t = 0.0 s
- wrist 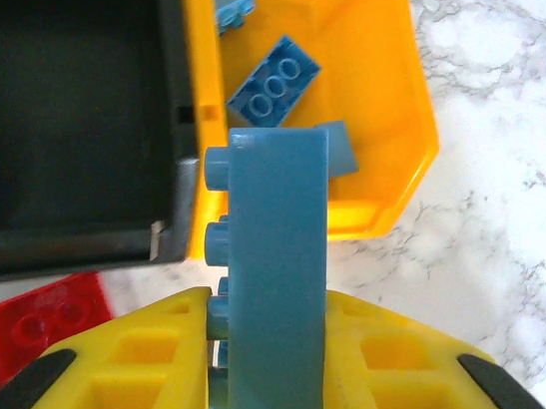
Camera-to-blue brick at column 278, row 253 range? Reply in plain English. I'd estimate 75 mm.
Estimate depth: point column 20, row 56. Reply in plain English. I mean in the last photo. 194 mm from the camera.
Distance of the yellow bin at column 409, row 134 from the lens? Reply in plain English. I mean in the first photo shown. Maybe 202 mm.
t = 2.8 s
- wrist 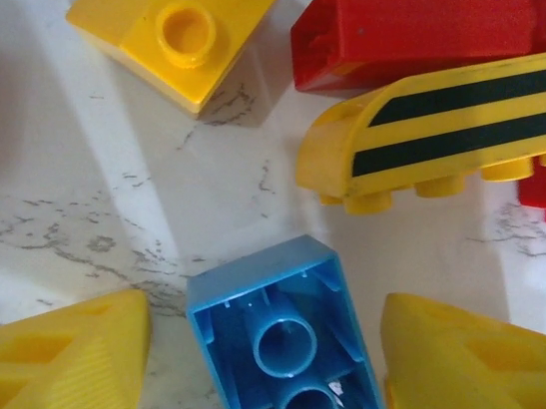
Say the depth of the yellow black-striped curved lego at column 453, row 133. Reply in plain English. The yellow black-striped curved lego at column 453, row 133 sits about 72 mm away.
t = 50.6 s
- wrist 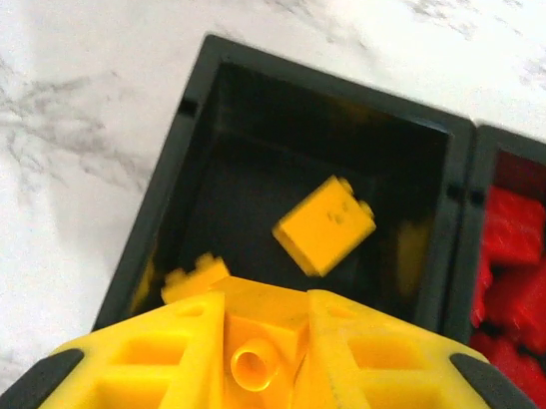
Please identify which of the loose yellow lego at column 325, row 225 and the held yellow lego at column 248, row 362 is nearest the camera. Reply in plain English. Should be the held yellow lego.
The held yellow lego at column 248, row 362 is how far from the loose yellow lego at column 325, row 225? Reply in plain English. Somewhere around 119 mm.
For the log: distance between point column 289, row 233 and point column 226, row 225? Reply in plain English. Close to 43 mm.
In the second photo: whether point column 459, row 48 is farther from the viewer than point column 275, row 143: No.
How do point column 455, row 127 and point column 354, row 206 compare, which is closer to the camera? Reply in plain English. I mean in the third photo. Point column 455, row 127 is the nearer one.
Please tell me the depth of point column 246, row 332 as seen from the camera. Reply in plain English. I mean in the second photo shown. That's 93 mm.
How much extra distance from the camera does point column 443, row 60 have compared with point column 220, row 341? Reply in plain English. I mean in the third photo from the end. By about 235 mm.
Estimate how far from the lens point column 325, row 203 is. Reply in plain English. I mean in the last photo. It's 199 mm away.
